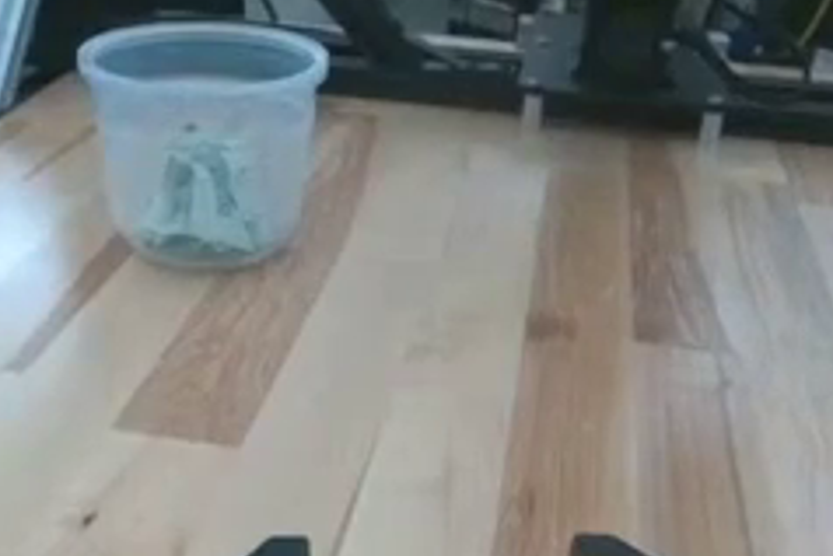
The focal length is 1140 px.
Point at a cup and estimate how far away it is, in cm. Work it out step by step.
Pixel: (201, 145)
Edges: (103, 145), (313, 145)
Size in pixels = 313 − 103 = 210 px
Actual size ≈ 8.7 cm
Depth = focal length × actual size / size in pixels = 1140 × 8.7 / 210 = 47.2 cm
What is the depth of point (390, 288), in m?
0.484
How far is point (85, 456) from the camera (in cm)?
36.7
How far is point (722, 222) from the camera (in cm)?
56.1
